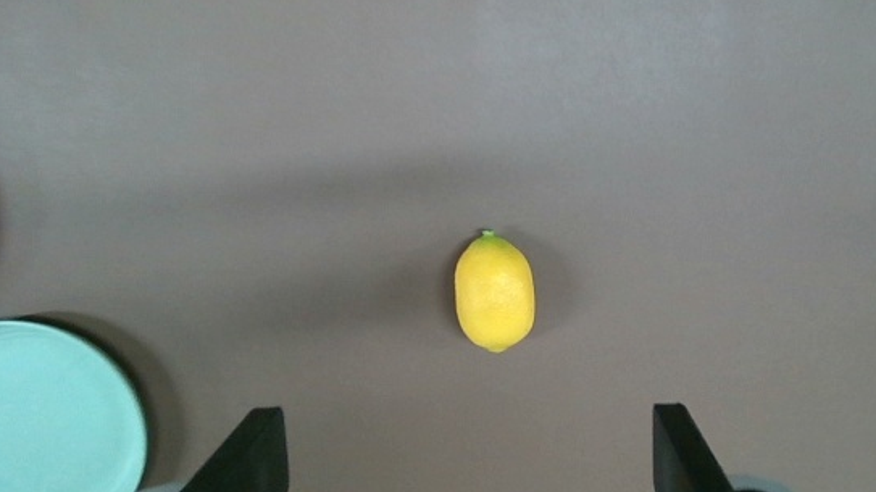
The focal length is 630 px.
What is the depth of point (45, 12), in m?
0.47
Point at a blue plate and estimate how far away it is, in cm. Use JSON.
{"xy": [68, 425], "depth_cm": 51.2}
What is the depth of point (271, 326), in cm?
51.4
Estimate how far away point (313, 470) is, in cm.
53.3
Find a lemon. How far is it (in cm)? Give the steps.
Position in the image: (496, 300)
Edges: (495, 234), (495, 352)
Span in the image = 352 - 234 = 118 px
Real span ≈ 9.1 cm
Depth = focal length × real span / span in the image = 630 × 9.1 / 118 = 48.6 cm
